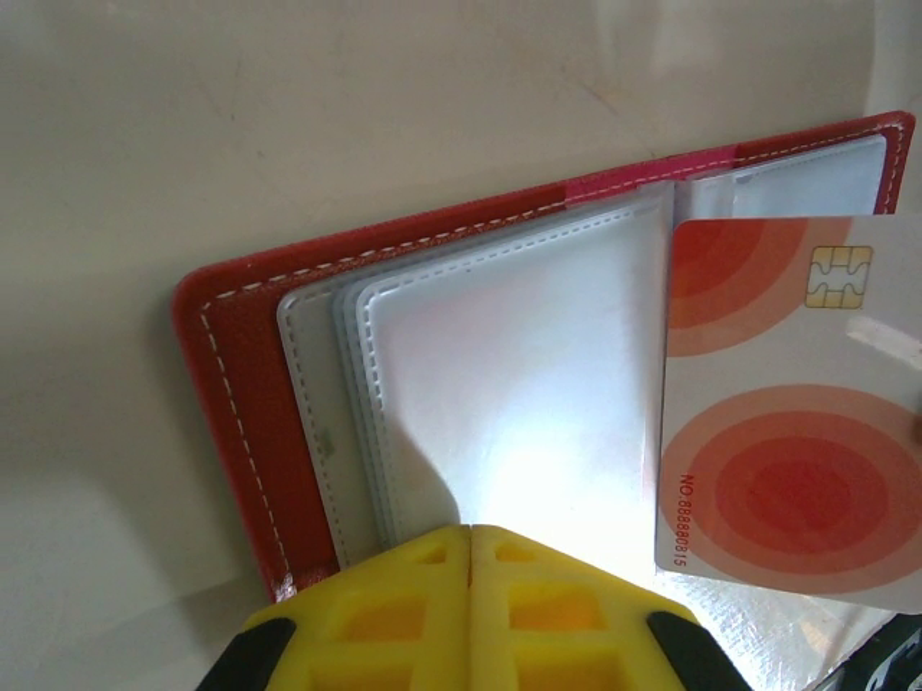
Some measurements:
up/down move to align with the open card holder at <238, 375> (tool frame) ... Up: 0.038 meters.
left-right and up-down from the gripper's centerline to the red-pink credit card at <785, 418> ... Right: 0.058 meters; up: 0.014 meters.
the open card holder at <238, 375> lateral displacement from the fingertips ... Left: 0.030 meters.
